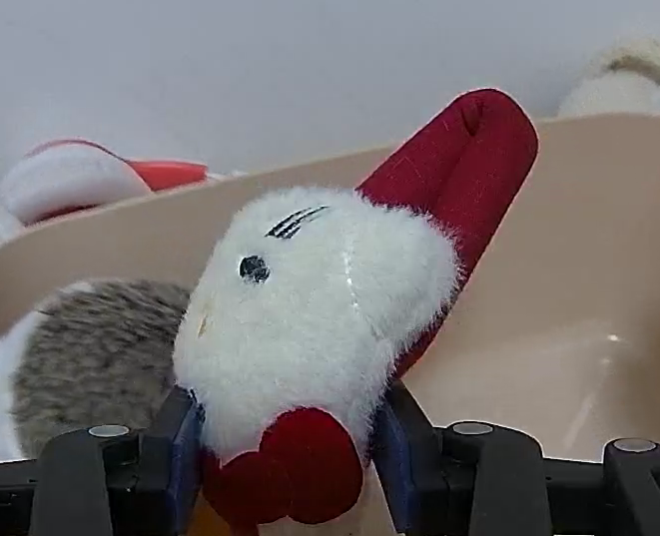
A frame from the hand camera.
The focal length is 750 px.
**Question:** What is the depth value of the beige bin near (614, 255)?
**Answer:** approx. 0.334 metres

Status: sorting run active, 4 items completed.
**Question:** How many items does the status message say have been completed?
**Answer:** 4 items

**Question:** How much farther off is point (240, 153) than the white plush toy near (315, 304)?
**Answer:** approx. 0.325 metres

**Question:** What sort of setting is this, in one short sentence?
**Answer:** A gripper is working over a smooth beige bin in front of a plain pale wall.

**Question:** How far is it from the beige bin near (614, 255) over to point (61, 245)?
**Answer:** approx. 0.242 metres

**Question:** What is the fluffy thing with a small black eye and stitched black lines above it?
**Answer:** A plush toy

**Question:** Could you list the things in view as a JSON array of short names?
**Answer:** ["white and red plush toy", "black gripper", "beige bin", "grey-brown and white fuzzy item", "red and white item", "cream fuzzy item", "pale wall"]

